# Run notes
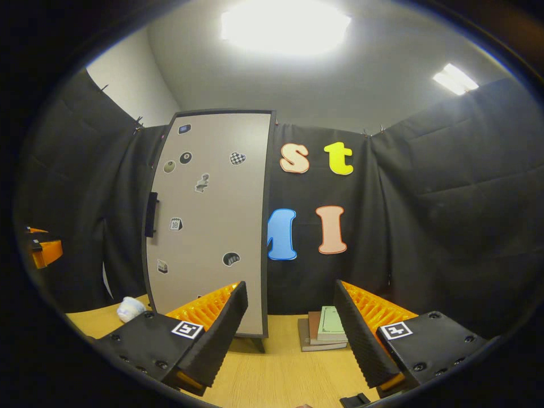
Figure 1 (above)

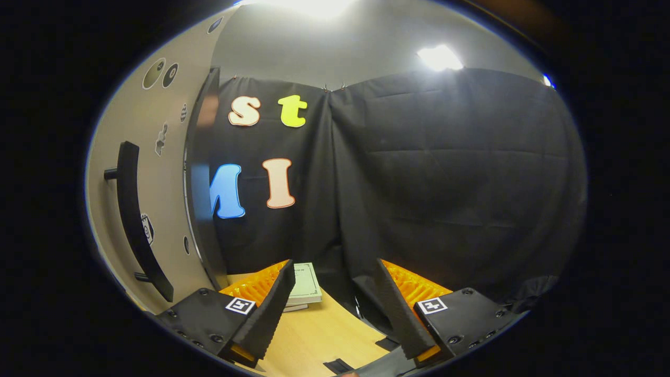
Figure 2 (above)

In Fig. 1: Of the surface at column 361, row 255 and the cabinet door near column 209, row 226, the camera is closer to the cabinet door near column 209, row 226.
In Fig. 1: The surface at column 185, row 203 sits 48.4 cm from the camera.
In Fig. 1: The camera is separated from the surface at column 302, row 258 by 90.5 cm.
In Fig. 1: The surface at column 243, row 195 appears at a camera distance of 48.7 cm.
